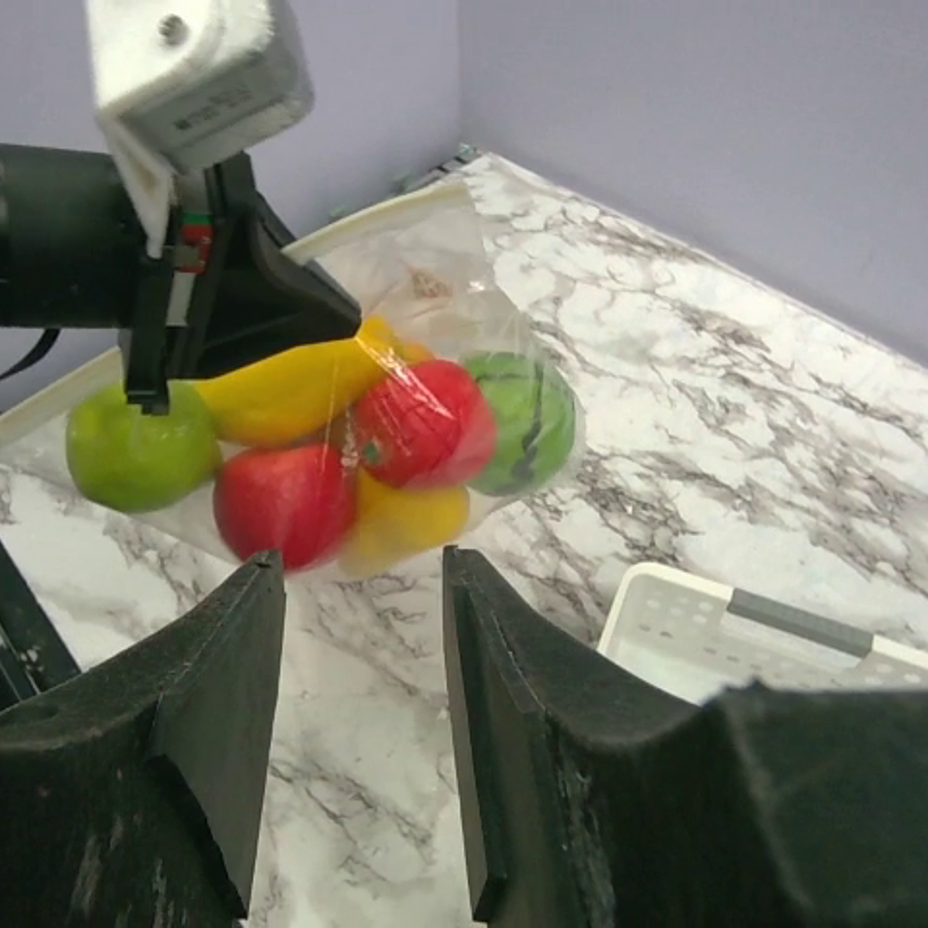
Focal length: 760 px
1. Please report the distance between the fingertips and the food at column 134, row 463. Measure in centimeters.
18.0cm
